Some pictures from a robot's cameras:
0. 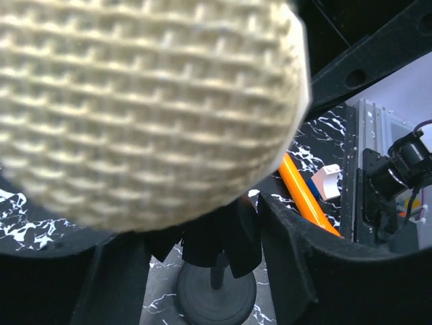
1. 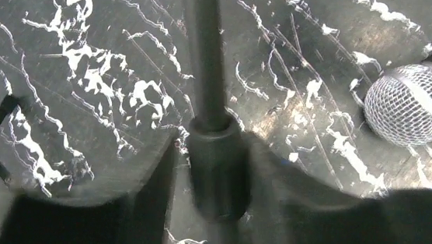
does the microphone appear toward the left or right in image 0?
Left

